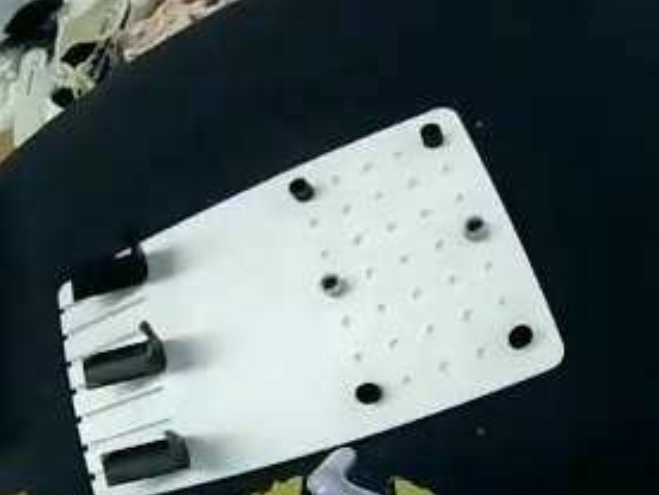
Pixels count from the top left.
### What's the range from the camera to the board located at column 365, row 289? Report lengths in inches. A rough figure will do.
Around 10 inches

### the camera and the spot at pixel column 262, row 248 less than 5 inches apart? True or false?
False

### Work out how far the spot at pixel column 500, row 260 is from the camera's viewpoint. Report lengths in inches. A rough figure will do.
Around 10 inches

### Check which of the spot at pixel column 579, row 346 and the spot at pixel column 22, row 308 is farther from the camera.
The spot at pixel column 22, row 308

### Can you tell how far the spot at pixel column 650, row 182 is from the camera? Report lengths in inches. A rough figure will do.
Around 9 inches

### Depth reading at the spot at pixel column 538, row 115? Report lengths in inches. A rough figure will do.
Around 11 inches

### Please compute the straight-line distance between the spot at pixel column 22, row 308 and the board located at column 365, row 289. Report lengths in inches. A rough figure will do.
Around 11 inches

